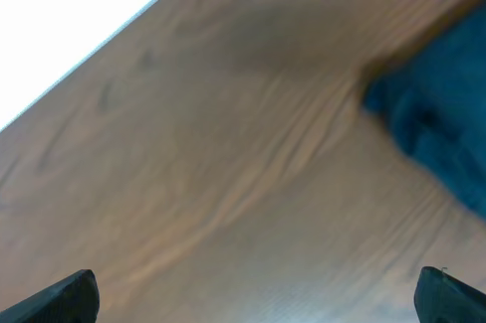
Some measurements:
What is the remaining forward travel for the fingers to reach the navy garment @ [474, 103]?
27.8 centimeters

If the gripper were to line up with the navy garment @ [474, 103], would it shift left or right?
right

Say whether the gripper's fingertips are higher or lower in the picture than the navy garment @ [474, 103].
lower

